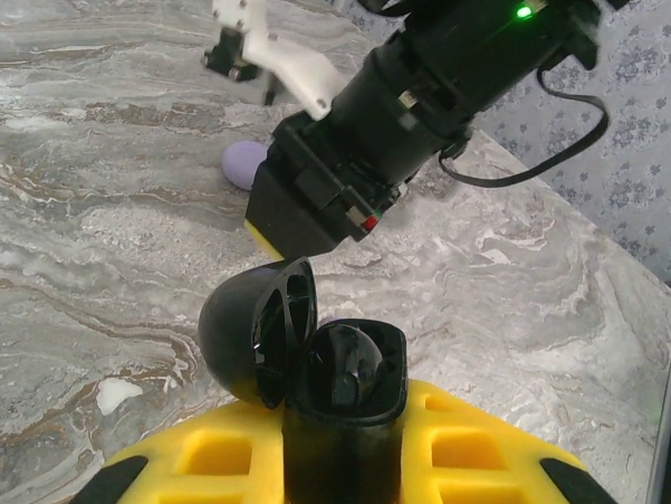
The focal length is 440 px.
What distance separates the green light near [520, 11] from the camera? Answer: 6.4 inches
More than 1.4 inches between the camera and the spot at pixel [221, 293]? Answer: yes
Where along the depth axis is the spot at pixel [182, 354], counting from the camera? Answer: 10.2 inches
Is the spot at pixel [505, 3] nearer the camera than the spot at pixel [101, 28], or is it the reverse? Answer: the spot at pixel [505, 3]
